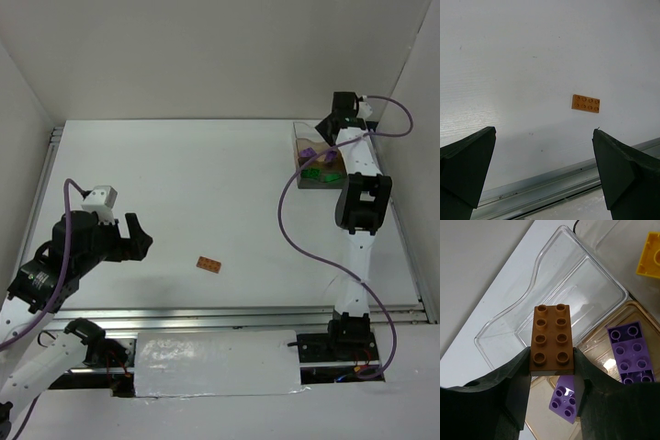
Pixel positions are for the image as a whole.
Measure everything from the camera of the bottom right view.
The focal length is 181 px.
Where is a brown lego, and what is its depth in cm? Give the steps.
Pixel: (551, 334)
Edge pixels: (531, 341), (571, 339)
Apparent size = sqrt((571 - 531)^2 + (341 - 339)^2) = 40 px
Physical size: about 3.2 cm
Depth = focal length * physical size / apparent size = 181 * 3.2 / 40 = 14.5 cm
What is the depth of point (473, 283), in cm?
25.7
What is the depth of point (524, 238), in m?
0.238
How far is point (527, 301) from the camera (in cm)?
24.7
